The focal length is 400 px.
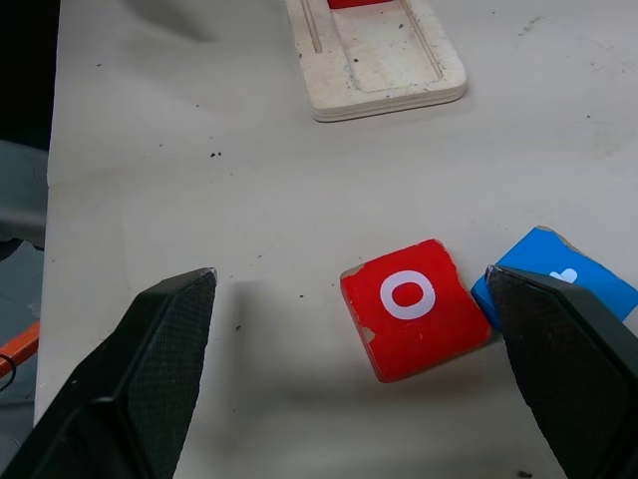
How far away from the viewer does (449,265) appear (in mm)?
106

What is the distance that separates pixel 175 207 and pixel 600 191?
0.139 m

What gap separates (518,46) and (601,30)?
36 millimetres

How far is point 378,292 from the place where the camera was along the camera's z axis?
4.09 inches

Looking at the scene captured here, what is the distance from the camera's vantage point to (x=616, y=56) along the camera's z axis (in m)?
0.155

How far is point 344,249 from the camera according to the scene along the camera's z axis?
0.396ft

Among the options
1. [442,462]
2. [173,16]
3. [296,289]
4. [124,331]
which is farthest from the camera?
[173,16]

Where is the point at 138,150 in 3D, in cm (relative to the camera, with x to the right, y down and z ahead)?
(-6.6, -3.3, 14.6)

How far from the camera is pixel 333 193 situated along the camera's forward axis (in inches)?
5.16

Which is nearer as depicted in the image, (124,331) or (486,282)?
(124,331)

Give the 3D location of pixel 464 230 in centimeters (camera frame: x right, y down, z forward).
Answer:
(4.6, -0.3, 12.1)

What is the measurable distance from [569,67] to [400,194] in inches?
3.67

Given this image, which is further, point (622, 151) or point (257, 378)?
point (622, 151)

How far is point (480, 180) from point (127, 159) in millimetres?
126

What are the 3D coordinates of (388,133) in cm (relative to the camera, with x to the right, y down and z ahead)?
(2.7, -3.9, 14.2)

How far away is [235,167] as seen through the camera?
139 mm

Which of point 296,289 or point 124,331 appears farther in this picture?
point 296,289

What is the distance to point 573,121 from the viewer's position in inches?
5.50

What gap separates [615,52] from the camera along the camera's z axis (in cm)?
15.6

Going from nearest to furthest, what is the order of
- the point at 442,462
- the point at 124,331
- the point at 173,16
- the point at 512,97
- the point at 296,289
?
1. the point at 124,331
2. the point at 442,462
3. the point at 296,289
4. the point at 512,97
5. the point at 173,16

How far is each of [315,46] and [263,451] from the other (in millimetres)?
149

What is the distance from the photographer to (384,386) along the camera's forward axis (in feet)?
0.331

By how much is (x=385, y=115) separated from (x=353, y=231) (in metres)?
0.052
